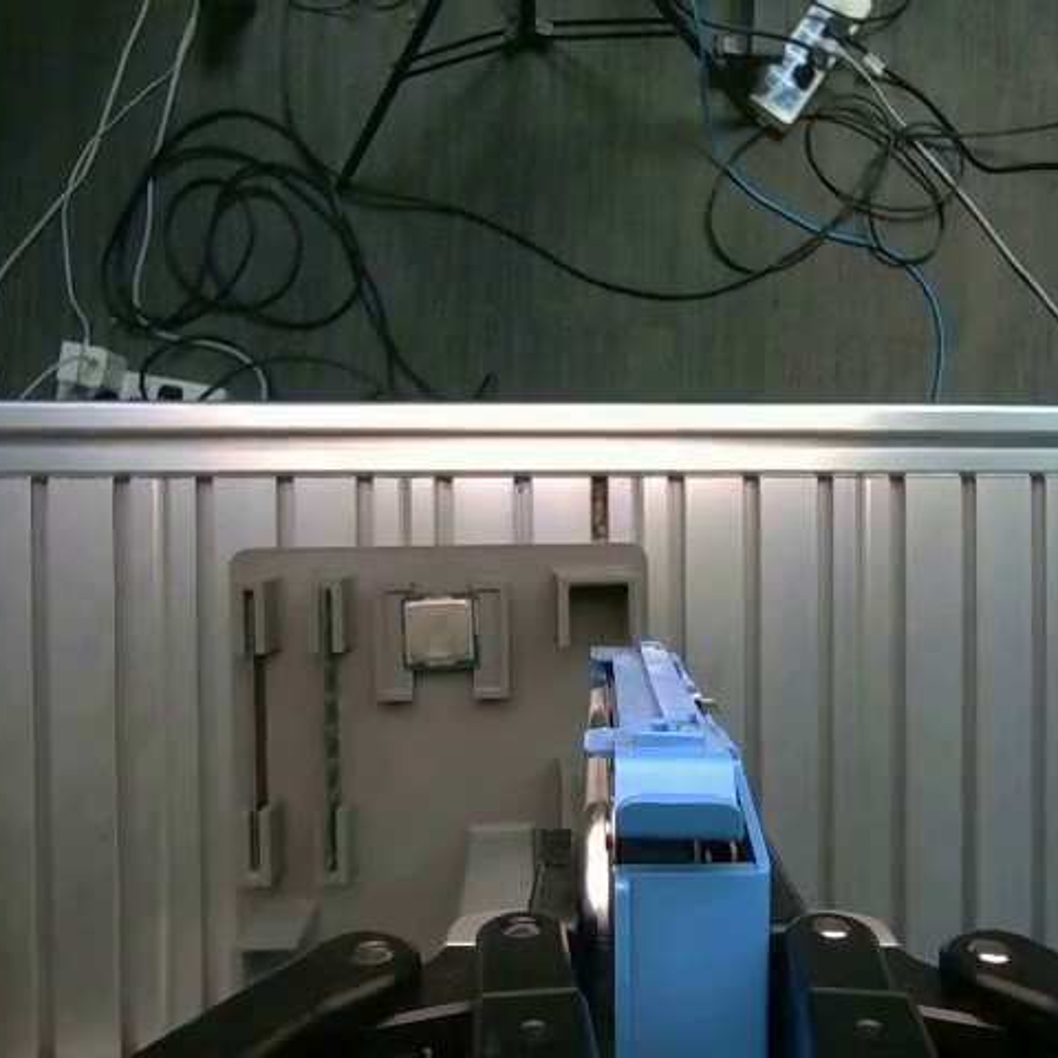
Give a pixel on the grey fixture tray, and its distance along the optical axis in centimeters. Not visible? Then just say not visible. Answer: <344, 752>, 43.1 cm
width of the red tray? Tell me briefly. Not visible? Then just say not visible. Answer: not visible
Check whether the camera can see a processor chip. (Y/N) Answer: Y
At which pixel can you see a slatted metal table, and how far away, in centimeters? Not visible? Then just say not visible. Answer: <1006, 660>, 47.2 cm
